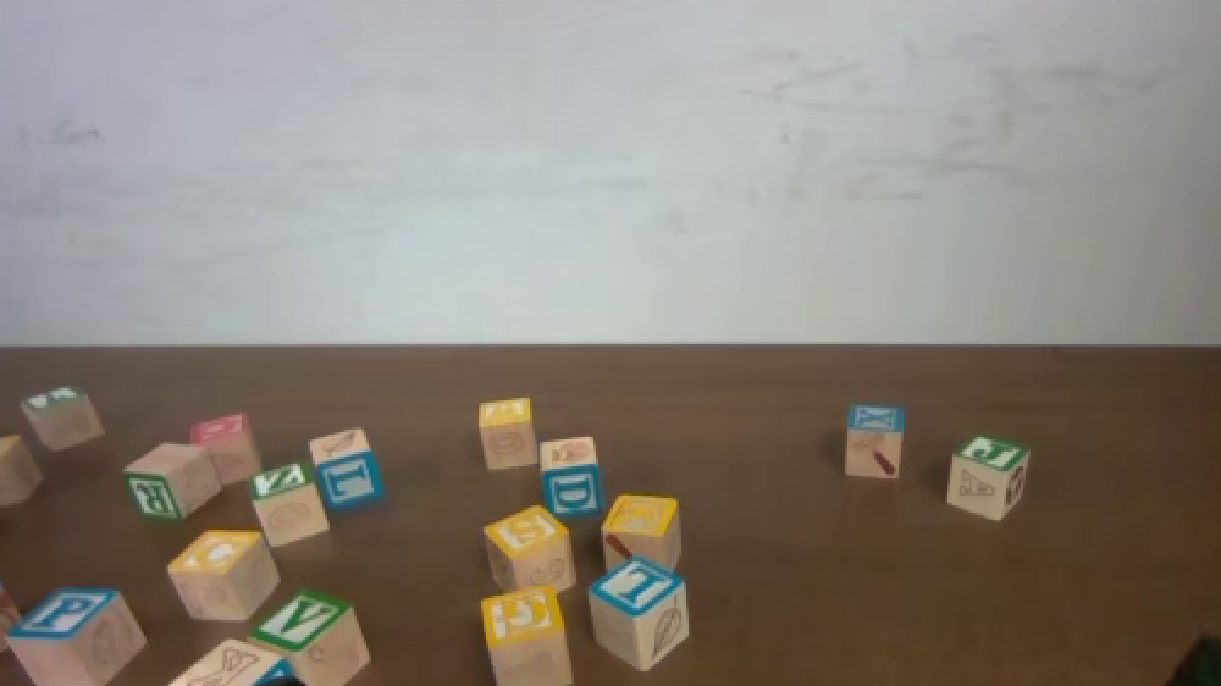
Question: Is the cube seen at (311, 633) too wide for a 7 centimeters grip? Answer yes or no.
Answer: no

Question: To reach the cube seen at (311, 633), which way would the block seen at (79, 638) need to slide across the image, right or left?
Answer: right

